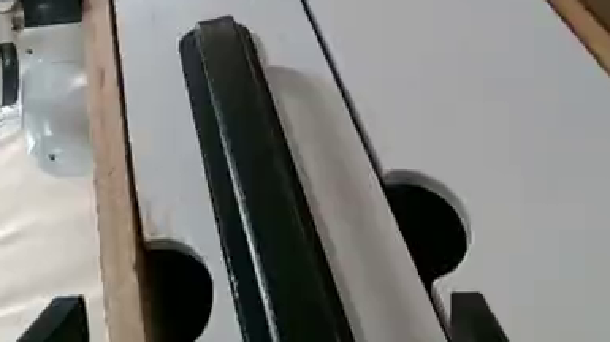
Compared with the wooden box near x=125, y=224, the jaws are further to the right in the image.
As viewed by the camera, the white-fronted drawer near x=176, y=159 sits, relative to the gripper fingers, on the left.
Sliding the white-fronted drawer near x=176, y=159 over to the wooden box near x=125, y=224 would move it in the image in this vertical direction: down.
